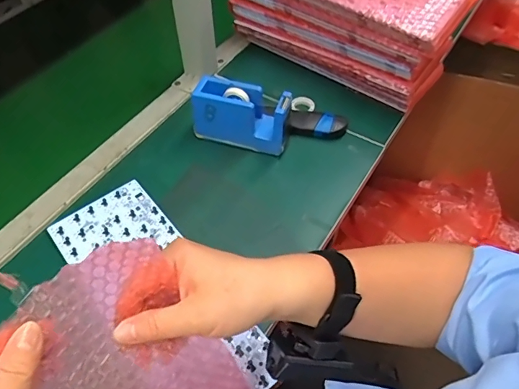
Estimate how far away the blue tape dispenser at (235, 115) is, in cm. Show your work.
Opposite edges: (191, 103), (285, 124)
True size ≈ 13.4 cm
Size in the image = √((285 - 191)² + (124 - 103)²) = 96 px
Focal length ≈ 440 px
Distance from the camera = focal length · true size / size in the image = 440 · 13.4 / 96 = 61.4 cm
